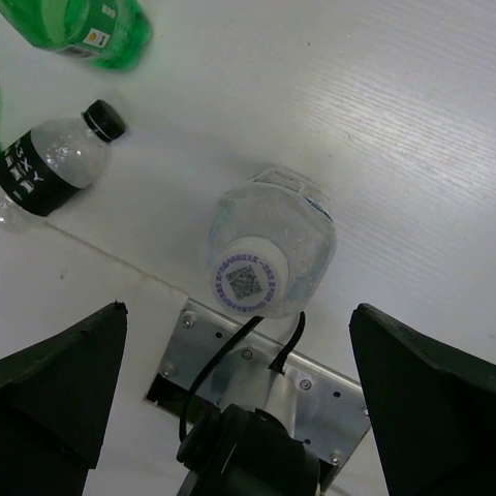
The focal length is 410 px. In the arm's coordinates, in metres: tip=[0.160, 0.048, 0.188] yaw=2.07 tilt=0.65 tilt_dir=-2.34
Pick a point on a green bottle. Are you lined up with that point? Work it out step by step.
Green bottle: pixel (107, 33)
Where the gripper would land if it went straight down: (243, 301)
Error right in the image ≈ -0.117 m
Error up in the image ≈ 0.133 m
Image right, in the arm's axes = (cos(yaw), sin(yaw)) = (cos(2.07), sin(2.07)) = (-0.479, 0.878)
Image up, in the arm's axes = (-sin(yaw), cos(yaw)) = (-0.878, -0.479)
Move = error right * image right + error up * image up = -0.117 * (-0.479, 0.878) + 0.133 * (-0.878, -0.479) = (-0.061, -0.166) m
New position = tip + move = (0.160, 0.048) + (-0.061, -0.166) = (0.099, -0.118) m
Distance to move = sqrt((-0.061)^2 + (-0.166)^2) = 0.177 m
Lined up (within 0.02 m)? 0.177 >= 0.02, so no
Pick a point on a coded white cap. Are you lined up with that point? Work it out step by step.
Coded white cap: pixel (250, 273)
Where the gripper would land if it went straight down: (243, 301)
Error right in the image ≈ 0.003 m
Error up in the image ≈ 0.012 m
Image right, in the arm's axes = (cos(yaw), sin(yaw)) = (cos(2.07), sin(2.07)) = (-0.479, 0.878)
Image up, in the arm's axes = (-sin(yaw), cos(yaw)) = (-0.878, -0.479)
Move = error right * image right + error up * image up = 0.003 * (-0.479, 0.878) + 0.012 * (-0.878, -0.479) = (-0.012, -0.003) m
New position = tip + move = (0.160, 0.048) + (-0.012, -0.003) = (0.148, 0.045) m
Distance to move = sqrt((-0.012)^2 + (-0.003)^2) = 0.012 m
Lined up (within 0.02 m)? 0.012 < 0.02, so yes
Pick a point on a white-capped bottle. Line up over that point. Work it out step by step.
White-capped bottle: pixel (271, 243)
Where the gripper would land if it went straight down: (243, 301)
Error right in the image ≈ 0.009 m
Error up in the image ≈ 0.020 m
Image right, in the arm's axes = (cos(yaw), sin(yaw)) = (cos(2.07), sin(2.07)) = (-0.479, 0.878)
Image up, in the arm's axes = (-sin(yaw), cos(yaw)) = (-0.878, -0.479)
Move = error right * image right + error up * image up = 0.009 * (-0.479, 0.878) + 0.020 * (-0.878, -0.479) = (-0.022, -0.002) m
New position = tip + move = (0.160, 0.048) + (-0.022, -0.002) = (0.138, 0.046) m
Distance to move = sqrt((-0.022)^2 + (-0.002)^2) = 0.022 m
Lined up before moving (within 0.02 m)? 0.022 >= 0.02, so no
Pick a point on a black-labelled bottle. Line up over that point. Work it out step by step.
Black-labelled bottle: pixel (57, 159)
Where the gripper would land if it went straight down: (243, 301)
Error right in the image ≈ -0.178 m
Error up in the image ≈ 0.052 m
Image right, in the arm's axes = (cos(yaw), sin(yaw)) = (cos(2.07), sin(2.07)) = (-0.479, 0.878)
Image up, in the arm's axes = (-sin(yaw), cos(yaw)) = (-0.878, -0.479)
Move = error right * image right + error up * image up = -0.178 * (-0.479, 0.878) + 0.052 * (-0.878, -0.479) = (0.040, -0.181) m
New position = tip + move = (0.160, 0.048) + (0.040, -0.181) = (0.200, -0.133) m
Distance to move = sqrt(0.040^2 + (-0.181)^2) = 0.185 m
Lined up before moving (within 0.02 m)? 0.185 >= 0.02, so no
